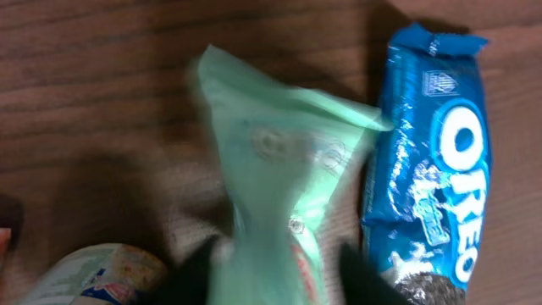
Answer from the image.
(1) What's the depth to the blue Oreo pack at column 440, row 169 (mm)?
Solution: About 127 mm from the camera.
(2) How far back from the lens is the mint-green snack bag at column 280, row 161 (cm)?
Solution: It's 12.9 cm away.
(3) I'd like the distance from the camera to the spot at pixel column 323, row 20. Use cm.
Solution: It's roughly 13.5 cm from the lens.
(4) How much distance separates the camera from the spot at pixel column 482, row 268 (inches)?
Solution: Estimated at 6.9 in.
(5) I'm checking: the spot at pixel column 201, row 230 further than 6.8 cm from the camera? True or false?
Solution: true
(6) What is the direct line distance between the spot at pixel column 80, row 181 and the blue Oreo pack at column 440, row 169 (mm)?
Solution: Just about 173 mm.
